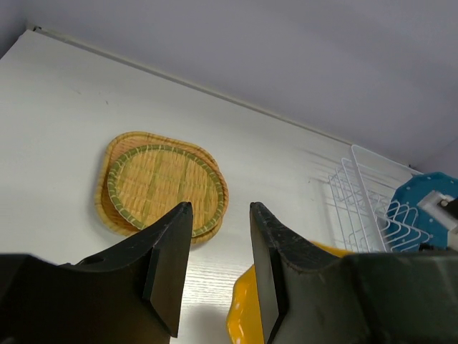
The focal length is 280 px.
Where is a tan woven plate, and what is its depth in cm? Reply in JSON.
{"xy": [153, 177], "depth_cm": 43.5}
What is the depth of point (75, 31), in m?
0.595
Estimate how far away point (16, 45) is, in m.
0.511
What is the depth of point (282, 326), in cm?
7.0
